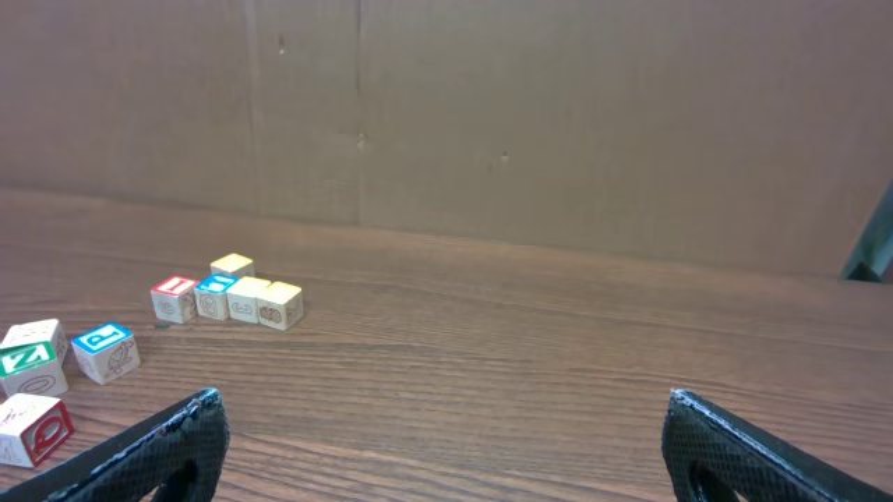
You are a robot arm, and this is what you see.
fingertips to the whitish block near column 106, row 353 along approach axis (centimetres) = 19.8
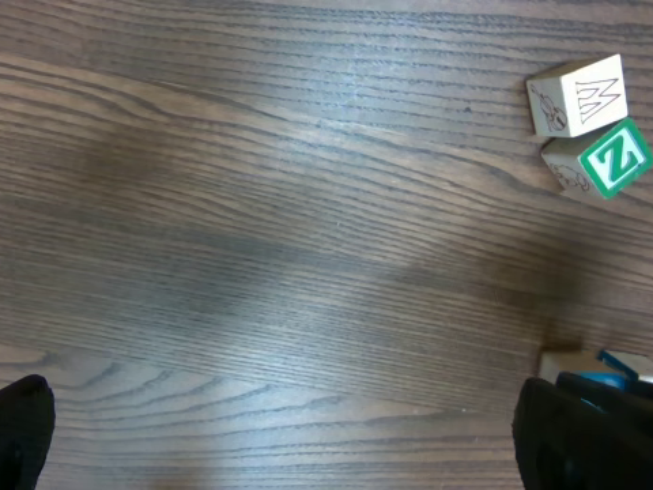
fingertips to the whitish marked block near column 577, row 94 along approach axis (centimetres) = 14.7
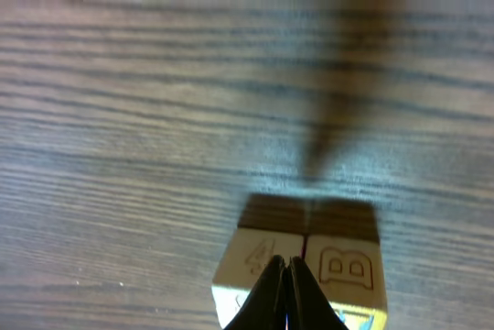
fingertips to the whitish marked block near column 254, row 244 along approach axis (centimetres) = 2.4
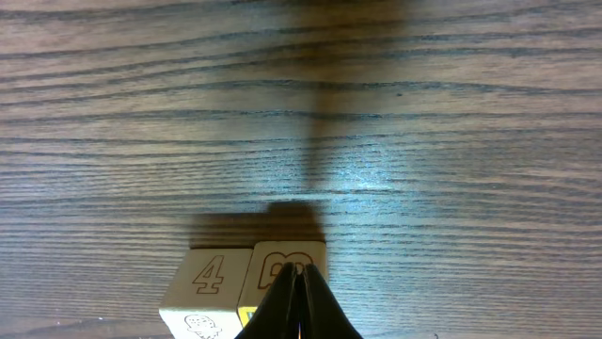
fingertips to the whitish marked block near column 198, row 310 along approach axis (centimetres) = 0.5
